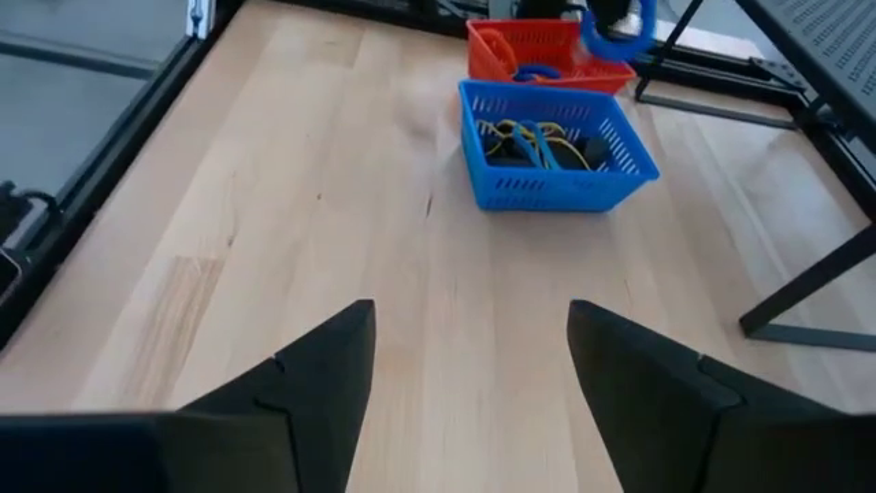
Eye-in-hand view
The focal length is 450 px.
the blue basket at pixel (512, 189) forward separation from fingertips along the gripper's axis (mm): 249
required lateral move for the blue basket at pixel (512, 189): right
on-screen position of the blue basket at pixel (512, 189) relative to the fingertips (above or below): above
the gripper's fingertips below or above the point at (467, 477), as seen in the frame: above
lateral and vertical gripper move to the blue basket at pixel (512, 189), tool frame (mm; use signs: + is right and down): 48, 27
